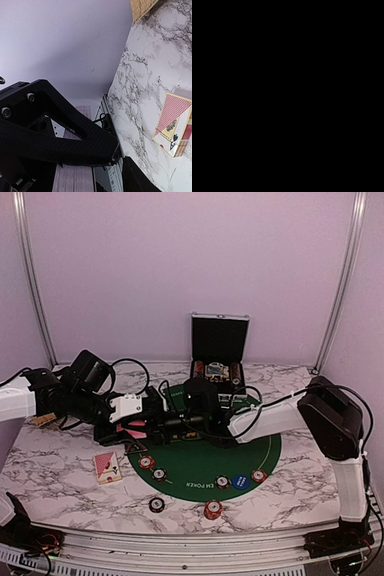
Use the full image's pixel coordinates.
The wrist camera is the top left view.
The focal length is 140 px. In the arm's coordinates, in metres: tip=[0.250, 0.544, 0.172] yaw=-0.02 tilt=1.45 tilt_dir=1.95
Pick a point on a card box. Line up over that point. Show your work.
Card box: at (177, 124)
Where the gripper would land: (95, 164)
Gap right in the picture ≈ -0.019 m (measured parallel to the ground, though from here the point appears right of the landing spot)
Gap up in the picture ≈ 0.059 m
Picture right, in the arm's axes = (cos(yaw), sin(yaw)) = (cos(-0.02), sin(-0.02)) = (1.000, -0.020)
Picture up, in the arm's axes = (-sin(yaw), cos(yaw)) = (0.020, 1.000)
Move = gap right × picture right + gap up × picture up = -0.019 × (1.000, -0.020) + 0.059 × (0.020, 1.000) = (-0.018, 0.059) m
Goal = tip + move = (0.250, 0.544) + (-0.018, 0.059) = (0.232, 0.603) m
Length of the move = √((-0.018)² + 0.059²) = 0.062 m
Already lined up (within 0.02 m)? 0.062 ≥ 0.02, so no
